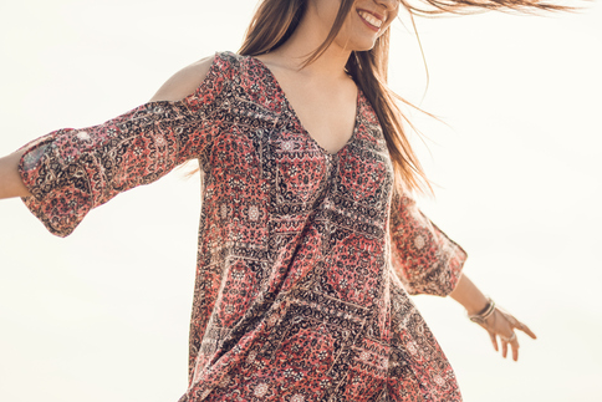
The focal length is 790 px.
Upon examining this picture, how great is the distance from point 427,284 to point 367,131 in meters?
0.56

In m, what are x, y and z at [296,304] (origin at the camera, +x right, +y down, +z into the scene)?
(-0.01, 0.23, 1.73)

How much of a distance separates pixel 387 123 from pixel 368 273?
0.53 m

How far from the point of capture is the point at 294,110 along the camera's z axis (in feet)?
6.23

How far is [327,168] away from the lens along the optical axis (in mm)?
1838

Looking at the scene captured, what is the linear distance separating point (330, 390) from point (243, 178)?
51 cm

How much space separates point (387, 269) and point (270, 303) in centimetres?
35

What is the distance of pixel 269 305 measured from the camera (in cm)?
172

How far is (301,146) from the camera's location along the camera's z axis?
1.82 metres

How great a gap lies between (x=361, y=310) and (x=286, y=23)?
794 millimetres

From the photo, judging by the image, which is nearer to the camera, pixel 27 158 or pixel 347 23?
pixel 27 158

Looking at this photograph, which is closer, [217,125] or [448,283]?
[217,125]

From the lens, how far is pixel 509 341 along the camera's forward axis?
2.46 m

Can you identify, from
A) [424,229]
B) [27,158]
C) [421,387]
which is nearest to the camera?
[27,158]

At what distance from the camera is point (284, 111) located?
73.8 inches

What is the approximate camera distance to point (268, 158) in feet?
5.87

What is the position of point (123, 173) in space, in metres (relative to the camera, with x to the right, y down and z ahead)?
(-0.38, -0.06, 1.68)

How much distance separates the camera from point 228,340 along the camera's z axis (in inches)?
66.1

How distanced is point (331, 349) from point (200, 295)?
36cm

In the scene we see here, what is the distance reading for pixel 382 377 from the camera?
72.6 inches

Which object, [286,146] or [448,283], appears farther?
[448,283]

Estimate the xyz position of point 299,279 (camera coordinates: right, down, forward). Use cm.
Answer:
(0, 17, 173)

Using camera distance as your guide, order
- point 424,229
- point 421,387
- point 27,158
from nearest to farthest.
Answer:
point 27,158
point 421,387
point 424,229
